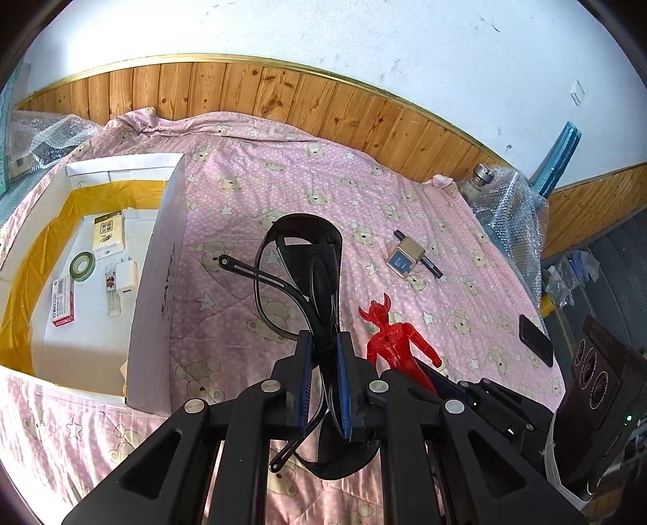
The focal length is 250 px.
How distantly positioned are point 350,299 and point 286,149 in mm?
416

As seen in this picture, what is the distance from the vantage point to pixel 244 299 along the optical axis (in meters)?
0.31

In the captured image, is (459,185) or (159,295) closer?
(159,295)

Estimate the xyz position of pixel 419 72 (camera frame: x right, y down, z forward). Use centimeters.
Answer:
(24.6, -52.0, 44.7)

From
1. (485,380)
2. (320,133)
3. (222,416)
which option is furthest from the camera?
(320,133)

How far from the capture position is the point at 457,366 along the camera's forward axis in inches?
13.73

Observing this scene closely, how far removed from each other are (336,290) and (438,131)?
0.70m

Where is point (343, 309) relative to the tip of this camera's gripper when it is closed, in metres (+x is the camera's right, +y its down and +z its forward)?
(0.029, 0.016, 0.218)

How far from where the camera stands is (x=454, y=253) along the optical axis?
0.54 metres

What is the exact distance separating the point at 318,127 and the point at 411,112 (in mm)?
260

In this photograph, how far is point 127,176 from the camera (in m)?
0.26

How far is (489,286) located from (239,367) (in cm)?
57.0

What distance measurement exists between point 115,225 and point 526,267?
108.5 cm

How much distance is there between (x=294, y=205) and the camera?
45.4cm

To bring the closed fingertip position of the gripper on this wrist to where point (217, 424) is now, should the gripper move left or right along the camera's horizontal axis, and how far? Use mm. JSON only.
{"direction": "left", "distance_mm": 34}

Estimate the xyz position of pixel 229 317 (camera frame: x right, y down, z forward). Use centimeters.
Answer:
(-11.7, 5.4, 29.2)

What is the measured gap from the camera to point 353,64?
43.9 centimetres

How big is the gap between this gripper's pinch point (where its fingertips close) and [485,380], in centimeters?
13.1

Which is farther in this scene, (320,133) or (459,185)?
(459,185)

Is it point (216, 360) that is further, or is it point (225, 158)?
point (225, 158)

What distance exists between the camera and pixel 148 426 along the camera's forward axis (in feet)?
0.58

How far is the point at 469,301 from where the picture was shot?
457 mm

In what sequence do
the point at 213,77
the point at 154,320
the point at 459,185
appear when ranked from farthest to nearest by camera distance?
the point at 459,185, the point at 213,77, the point at 154,320

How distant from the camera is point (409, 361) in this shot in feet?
0.49

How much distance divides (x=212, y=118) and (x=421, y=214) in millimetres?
584

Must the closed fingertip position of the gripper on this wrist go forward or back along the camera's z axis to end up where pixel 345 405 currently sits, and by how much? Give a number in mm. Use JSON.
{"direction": "back", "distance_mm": 56}

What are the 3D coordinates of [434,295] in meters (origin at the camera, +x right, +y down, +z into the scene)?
(0.205, 0.039, 0.425)
